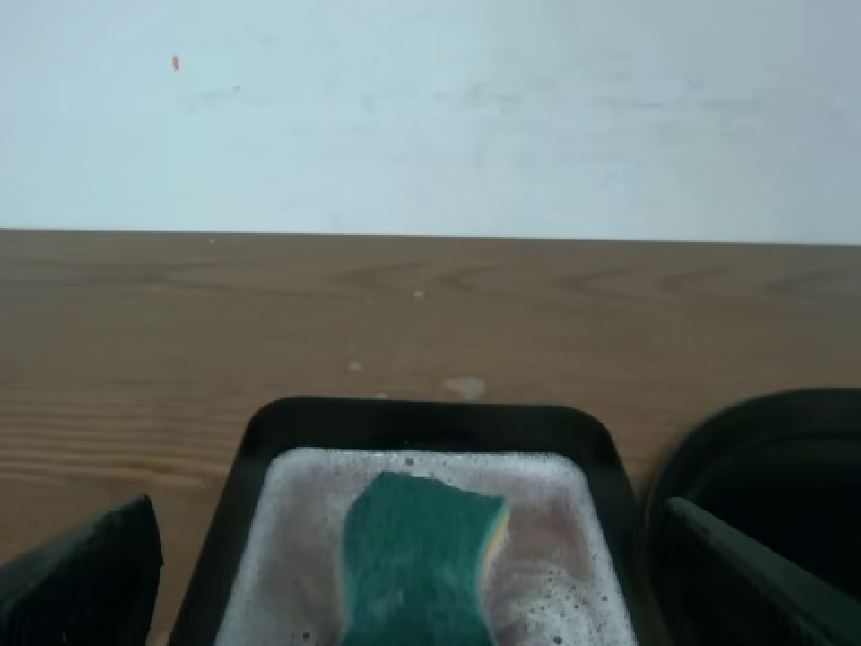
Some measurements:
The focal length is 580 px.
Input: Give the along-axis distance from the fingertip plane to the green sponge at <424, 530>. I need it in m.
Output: 0.120 m
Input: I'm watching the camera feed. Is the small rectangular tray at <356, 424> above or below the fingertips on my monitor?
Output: above
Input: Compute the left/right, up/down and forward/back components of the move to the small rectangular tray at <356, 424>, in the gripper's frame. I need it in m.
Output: left: 0.028 m, down: 0.120 m and forward: 0.196 m
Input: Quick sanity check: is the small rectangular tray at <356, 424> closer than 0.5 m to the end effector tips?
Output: yes
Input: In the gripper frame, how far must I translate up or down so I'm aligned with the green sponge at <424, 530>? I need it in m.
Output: down: 0.122 m
